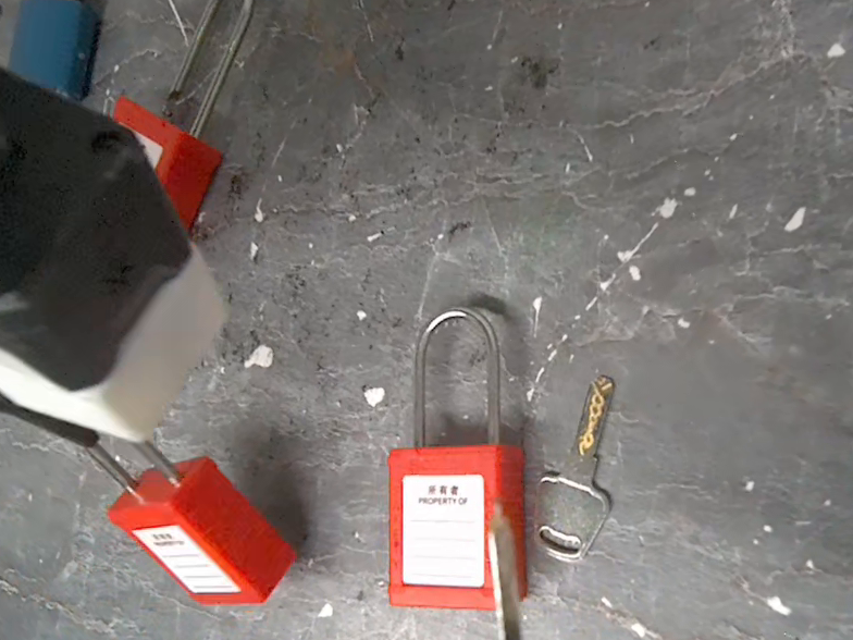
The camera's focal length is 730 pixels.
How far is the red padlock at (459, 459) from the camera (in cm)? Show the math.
True size ≈ 4.1 cm
Opposite edges: (390, 459), (522, 459)
Apparent size = 522 - 390 = 132 px
Depth = focal length * true size / apparent size = 730 * 4.1 / 132 = 22.7 cm
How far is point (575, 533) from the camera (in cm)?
22.3
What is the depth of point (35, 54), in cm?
30.8
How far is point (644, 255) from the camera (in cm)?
22.2
